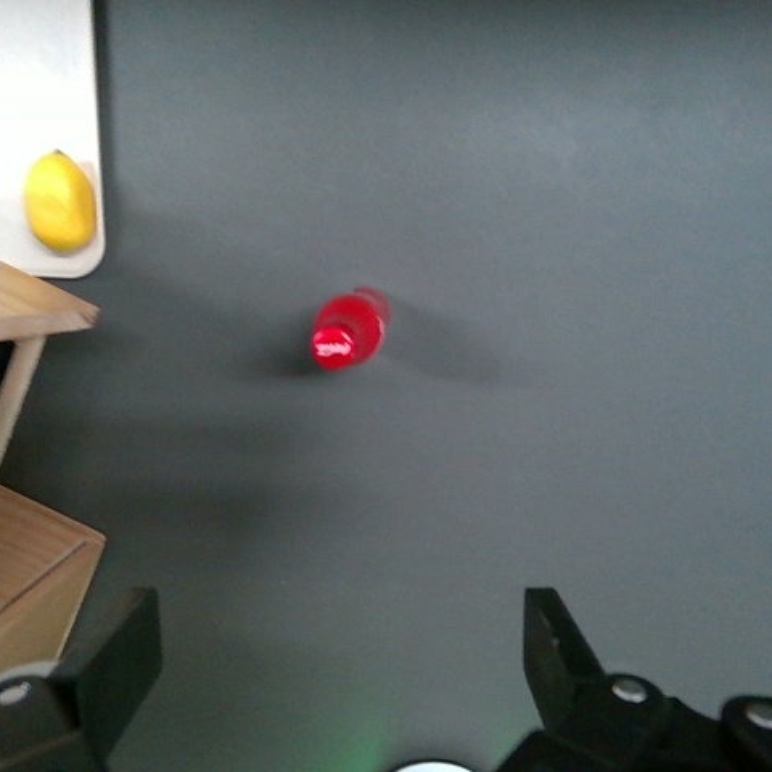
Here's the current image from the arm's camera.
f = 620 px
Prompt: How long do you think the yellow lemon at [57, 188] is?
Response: Approximately 0.084 m.

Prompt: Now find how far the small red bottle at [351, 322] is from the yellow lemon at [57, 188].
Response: ~0.300 m

